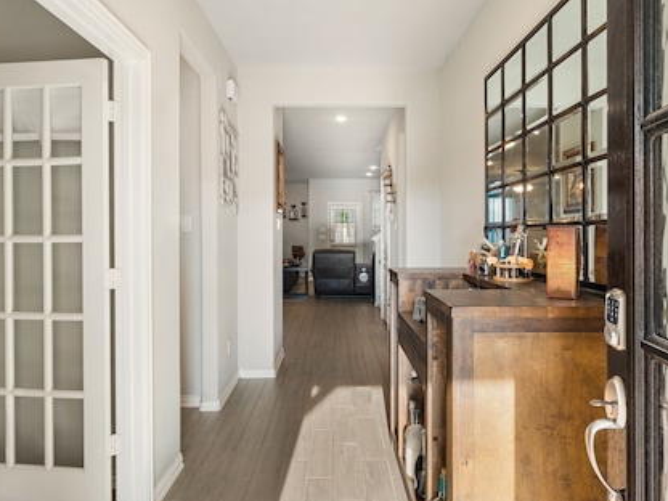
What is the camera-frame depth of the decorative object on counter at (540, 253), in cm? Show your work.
Edges: (543, 236), (541, 274)
Actual size parallel to the image plane ≈ 16.7 cm
Size in the image = √((543 - 541)² + (274 - 236)²) = 38 px
Focal length ≈ 450 px
Depth = focal length · actual size / size in the image = 450 · 16.7 / 38 = 197.8 cm
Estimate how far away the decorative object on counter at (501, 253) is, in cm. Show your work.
Edges: (467, 263), (534, 263)
Actual size parallel to the image plane ≈ 28.7 cm
Size in the image = 534 - 467 = 67 px
Depth = focal length · actual size / size in the image = 450 · 28.7 / 67 = 192.8 cm
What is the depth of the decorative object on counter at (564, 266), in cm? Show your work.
Edges: (562, 225), (562, 299)
Actual size parallel to the image plane ≈ 23.1 cm
Size in the image = 299 - 225 = 74 px
Depth = focal length · actual size / size in the image = 450 · 23.1 / 74 = 140.5 cm
